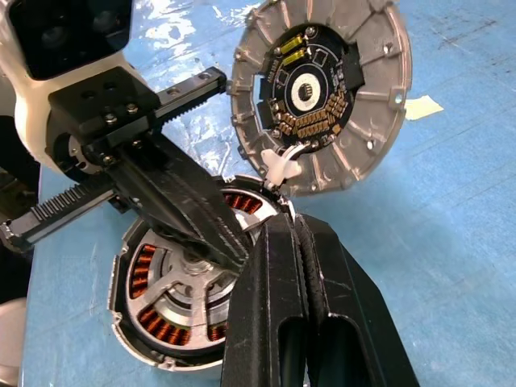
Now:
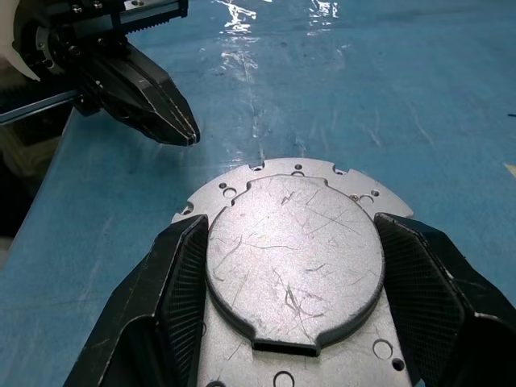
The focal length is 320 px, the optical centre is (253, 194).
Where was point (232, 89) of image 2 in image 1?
hidden
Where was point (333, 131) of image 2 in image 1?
hidden
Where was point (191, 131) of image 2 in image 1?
moved
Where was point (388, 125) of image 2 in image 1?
hidden
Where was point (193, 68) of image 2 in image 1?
hidden
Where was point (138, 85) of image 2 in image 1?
moved
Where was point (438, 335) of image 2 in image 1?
on the gripper
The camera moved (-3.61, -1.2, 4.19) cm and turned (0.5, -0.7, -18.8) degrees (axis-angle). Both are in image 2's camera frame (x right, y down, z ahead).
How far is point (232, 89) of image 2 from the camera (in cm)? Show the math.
Same point in image 1: hidden, so can't triangulate
Depth ~ 23.8 cm
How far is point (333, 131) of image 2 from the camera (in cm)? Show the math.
Same point in image 1: hidden, so can't triangulate
Depth ~ 20.4 cm
